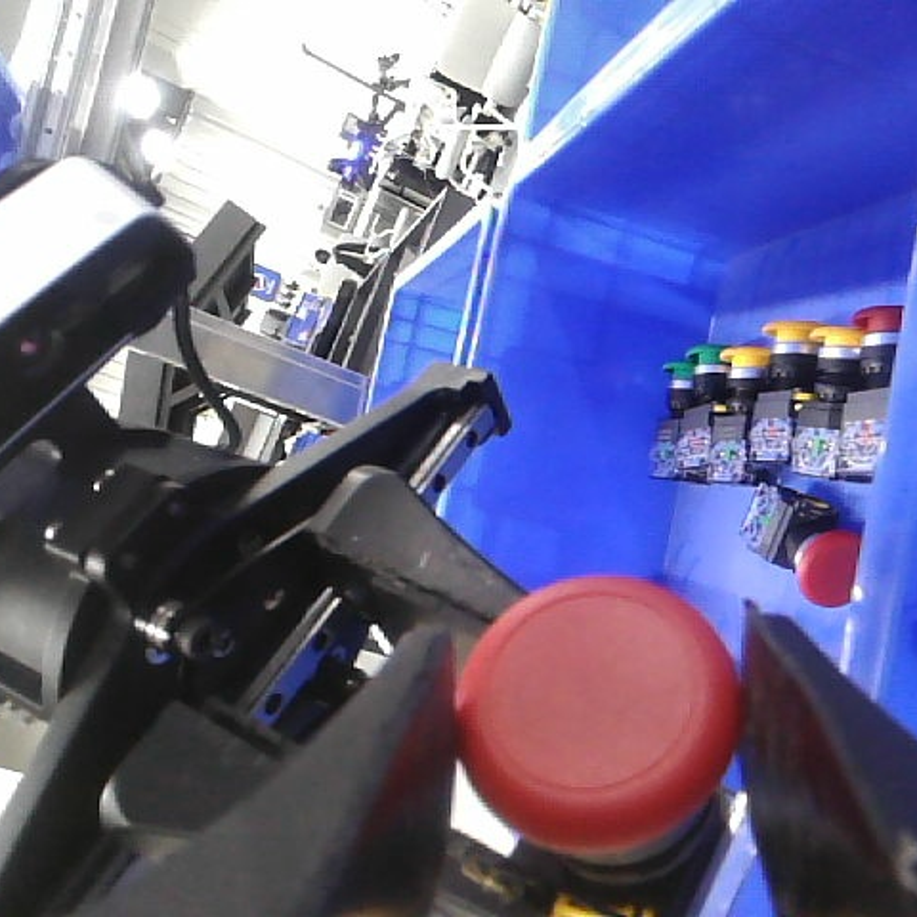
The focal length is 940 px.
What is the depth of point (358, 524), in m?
0.188
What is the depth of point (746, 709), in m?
0.115
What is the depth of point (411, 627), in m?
0.186
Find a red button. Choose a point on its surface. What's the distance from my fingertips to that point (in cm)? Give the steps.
Where the fingertips would meet: pixel (604, 695), depth ≈ 11.7 cm
Red button: pixel (597, 705), depth ≈ 12.3 cm
Forward = object depth - fingertip depth = 12.3 - 11.7 = 0.6 cm
Right of the fingertips ≈ -0.1 cm
Down from the fingertips ≈ 0.3 cm
Distance = √(forward² + right² + down²) = √(0.6² + (-0.1)² + 0.3²) = 0.7 cm
